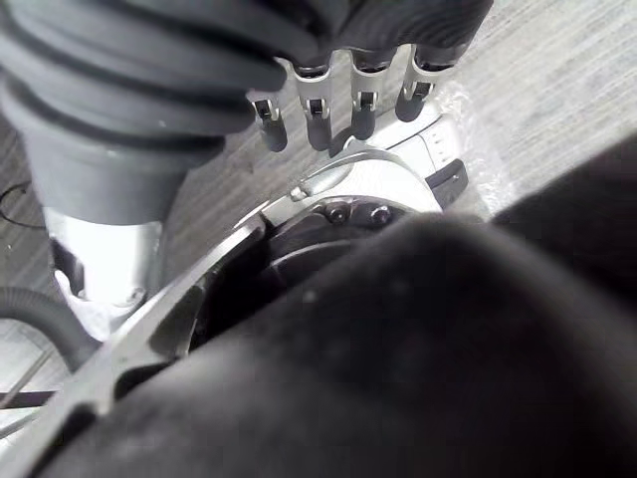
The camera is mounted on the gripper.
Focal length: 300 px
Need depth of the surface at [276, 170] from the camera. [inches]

26.7 inches.

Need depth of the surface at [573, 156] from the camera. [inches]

23.1 inches.

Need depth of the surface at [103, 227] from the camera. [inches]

4.0 inches.

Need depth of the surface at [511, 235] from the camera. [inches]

2.6 inches.

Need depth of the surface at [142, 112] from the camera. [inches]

2.6 inches.

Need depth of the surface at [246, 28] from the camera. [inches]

2.5 inches.

